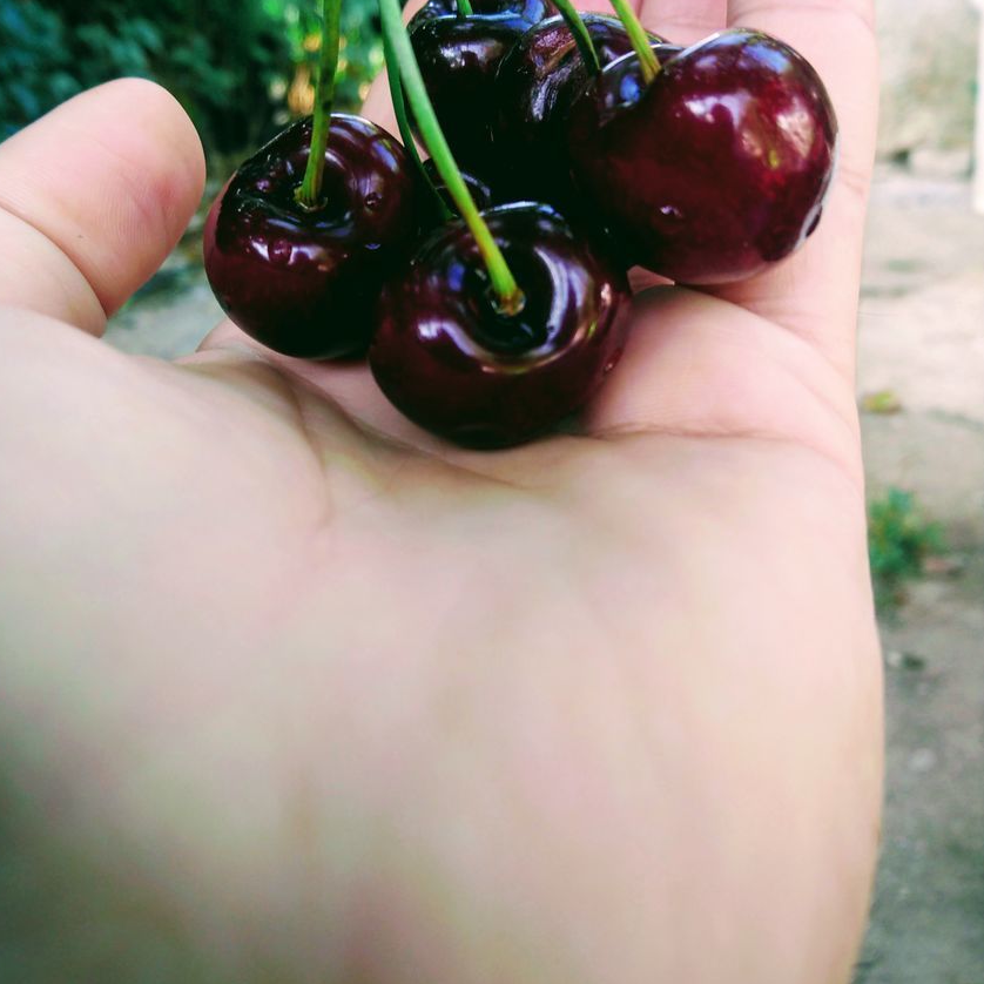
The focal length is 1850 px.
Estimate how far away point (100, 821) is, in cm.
15.4
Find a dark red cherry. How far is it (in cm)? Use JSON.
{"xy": [708, 157], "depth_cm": 18.0}
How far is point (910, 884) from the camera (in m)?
0.257
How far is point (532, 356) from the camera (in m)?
0.174
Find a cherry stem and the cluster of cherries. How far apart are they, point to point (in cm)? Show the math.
Cherry stem: at (413, 78), depth ≈ 17.6 cm
Cluster of cherries: at (517, 202), depth ≈ 18.8 cm
Difference in the image plane ≈ 1.5 cm
Depth difference = 18.8 − 17.6 = 1.2 cm
Straight-line distance = √(difference in the image plane² + depth difference²) = √(1.5² + 1.2²) = 1.9 cm
